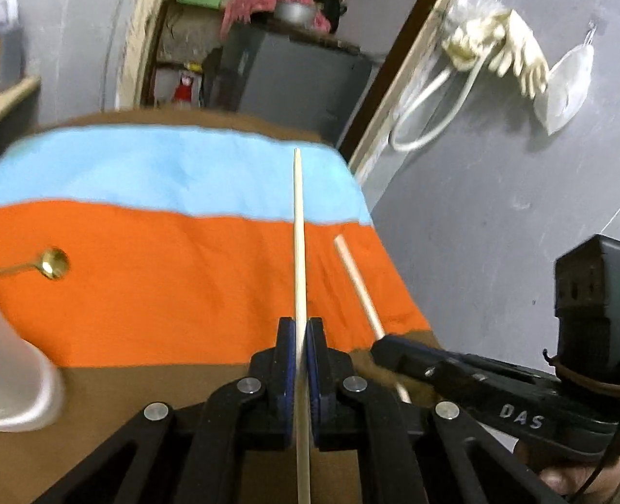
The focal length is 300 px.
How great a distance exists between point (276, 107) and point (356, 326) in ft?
3.27

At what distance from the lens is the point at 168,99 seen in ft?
4.59

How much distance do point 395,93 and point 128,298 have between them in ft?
2.81

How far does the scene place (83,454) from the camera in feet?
0.35

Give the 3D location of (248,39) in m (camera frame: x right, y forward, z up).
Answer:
(-0.224, 0.901, 0.806)

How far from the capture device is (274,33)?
82.8cm

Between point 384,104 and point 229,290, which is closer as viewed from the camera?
point 229,290

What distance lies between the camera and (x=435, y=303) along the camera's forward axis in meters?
0.81

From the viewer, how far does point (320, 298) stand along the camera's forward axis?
0.28 metres

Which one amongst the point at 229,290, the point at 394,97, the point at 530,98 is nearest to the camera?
the point at 229,290

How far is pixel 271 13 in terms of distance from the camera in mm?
1082

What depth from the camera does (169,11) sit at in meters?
1.19

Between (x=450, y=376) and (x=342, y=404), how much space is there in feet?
0.26

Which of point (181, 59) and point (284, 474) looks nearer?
point (284, 474)

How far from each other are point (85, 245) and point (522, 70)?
0.83 meters

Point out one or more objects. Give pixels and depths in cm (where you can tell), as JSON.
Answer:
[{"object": "brown cloth", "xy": [134, 398], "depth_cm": 14.9}, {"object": "small gold metal spoon", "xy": [46, 262], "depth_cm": 16.8}, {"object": "long pale wooden chopstick", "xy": [297, 223]}]

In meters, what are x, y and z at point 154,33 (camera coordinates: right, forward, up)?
(-0.352, 0.476, 0.504)

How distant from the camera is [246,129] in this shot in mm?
401
